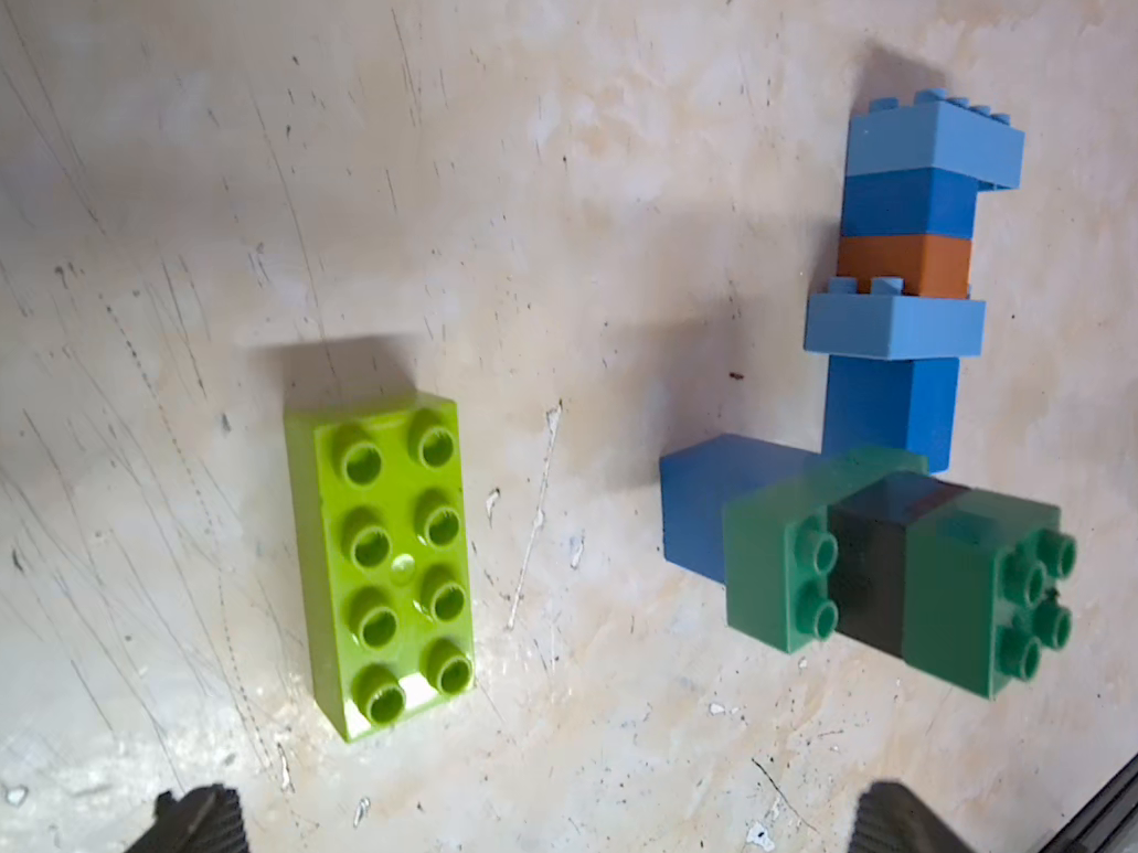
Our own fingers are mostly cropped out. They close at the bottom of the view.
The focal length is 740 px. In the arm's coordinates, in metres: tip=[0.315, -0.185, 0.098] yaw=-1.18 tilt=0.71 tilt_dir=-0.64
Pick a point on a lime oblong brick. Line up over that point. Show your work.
Lime oblong brick: pixel (382, 571)
Going straight down, the gripper lands at: (342, 645)
Gap right in the image ≈ 0.008 m
Gap up in the image ≈ 0.013 m
Image right, in the arm's axes = (cos(yaw), sin(yaw)) = (cos(-1.18), sin(-1.18)) = (0.381, -0.925)
Image up, in the arm's axes = (-sin(yaw), cos(yaw)) = (0.925, 0.381)
Move = gap right * image right + gap up * image up = 0.008 * (0.381, -0.925) + 0.013 * (0.925, 0.381) = (0.015, -0.002) m
Target = tip + move = (0.315, -0.185) + (0.015, -0.002) = (0.330, -0.187) m
Length of the move = sqrt(0.015^2 + (-0.002)^2) = 0.015 m
Lined up already (within 0.02 m)? 0.015 < 0.02, so yes
